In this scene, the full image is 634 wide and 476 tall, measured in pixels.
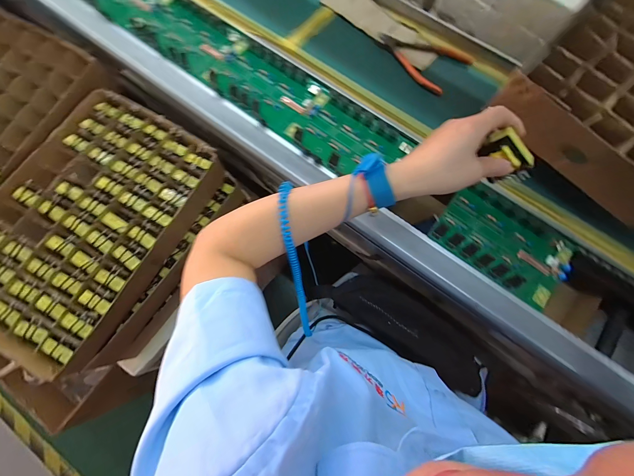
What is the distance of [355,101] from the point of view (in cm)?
46.5

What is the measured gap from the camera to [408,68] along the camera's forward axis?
47.7 centimetres

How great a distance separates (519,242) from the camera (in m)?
0.407

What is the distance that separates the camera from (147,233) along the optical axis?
1.437ft

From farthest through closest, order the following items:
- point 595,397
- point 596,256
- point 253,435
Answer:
point 596,256
point 595,397
point 253,435

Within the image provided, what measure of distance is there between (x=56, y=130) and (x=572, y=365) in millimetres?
834

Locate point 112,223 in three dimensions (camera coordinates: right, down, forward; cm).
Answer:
(-32.2, -2.3, 44.5)

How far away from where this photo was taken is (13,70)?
0.491m

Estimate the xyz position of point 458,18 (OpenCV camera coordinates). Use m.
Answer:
(0.283, -0.438, 0.566)

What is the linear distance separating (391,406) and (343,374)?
0.066 m

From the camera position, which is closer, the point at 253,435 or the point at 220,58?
the point at 253,435

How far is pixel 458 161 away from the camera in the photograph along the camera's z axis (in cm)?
26.3

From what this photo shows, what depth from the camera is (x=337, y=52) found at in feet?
1.652

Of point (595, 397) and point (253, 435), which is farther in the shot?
point (595, 397)

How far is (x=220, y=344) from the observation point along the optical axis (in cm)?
19.7

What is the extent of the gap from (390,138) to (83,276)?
1.687ft

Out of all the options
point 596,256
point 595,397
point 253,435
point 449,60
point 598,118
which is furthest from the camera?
point 449,60

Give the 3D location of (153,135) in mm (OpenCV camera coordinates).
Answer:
(-277, -173, 479)

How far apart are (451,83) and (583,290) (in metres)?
0.417

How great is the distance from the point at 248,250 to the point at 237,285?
0.046m

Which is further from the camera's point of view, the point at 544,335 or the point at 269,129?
the point at 269,129

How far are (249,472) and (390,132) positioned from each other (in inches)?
17.61

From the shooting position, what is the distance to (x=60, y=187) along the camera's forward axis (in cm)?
45.1
